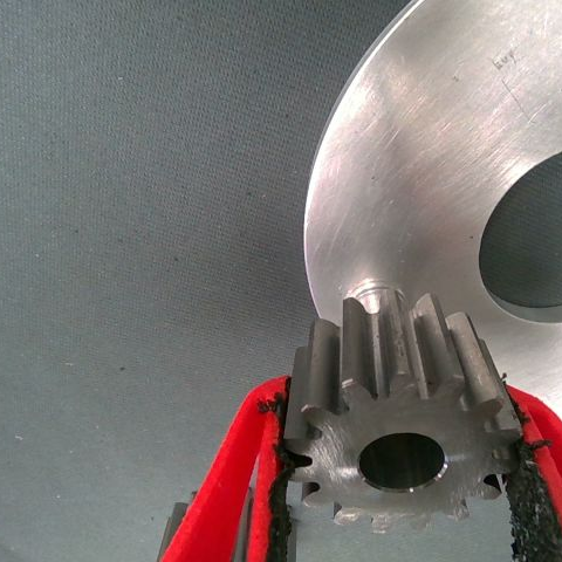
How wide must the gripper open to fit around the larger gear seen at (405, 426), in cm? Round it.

About 4cm across.

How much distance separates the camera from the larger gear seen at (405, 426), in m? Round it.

Roughly 0.07m.

